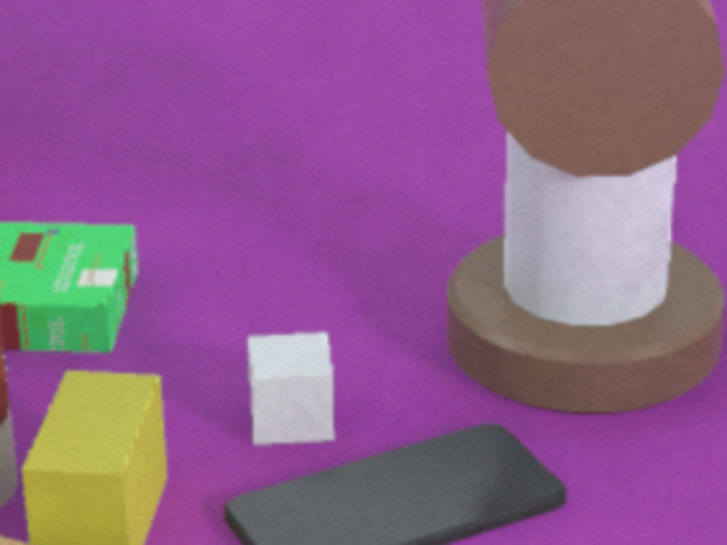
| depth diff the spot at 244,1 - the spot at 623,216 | 474 mm |
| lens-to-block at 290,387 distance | 1035 mm |
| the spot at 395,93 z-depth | 1389 mm |
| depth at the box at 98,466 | 936 mm |
